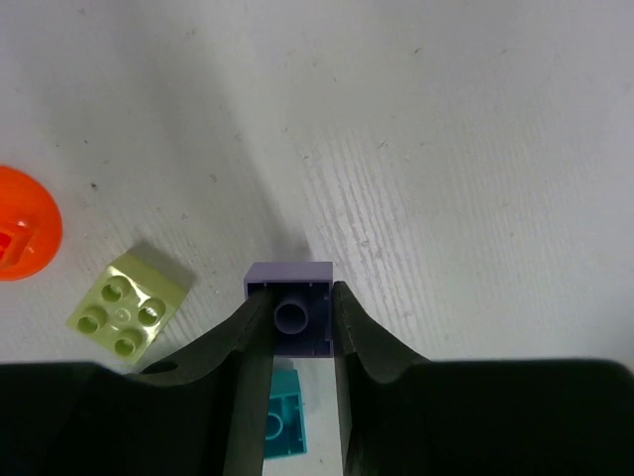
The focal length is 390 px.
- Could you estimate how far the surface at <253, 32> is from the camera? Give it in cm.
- approx. 15.8 cm
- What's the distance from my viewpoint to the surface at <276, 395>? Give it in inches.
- approx. 6.5 in
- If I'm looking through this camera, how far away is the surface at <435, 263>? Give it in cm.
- approx. 18.7 cm
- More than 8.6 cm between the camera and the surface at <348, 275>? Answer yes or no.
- yes
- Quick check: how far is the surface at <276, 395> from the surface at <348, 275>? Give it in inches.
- approx. 2.4 in
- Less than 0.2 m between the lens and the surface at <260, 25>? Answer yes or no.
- yes
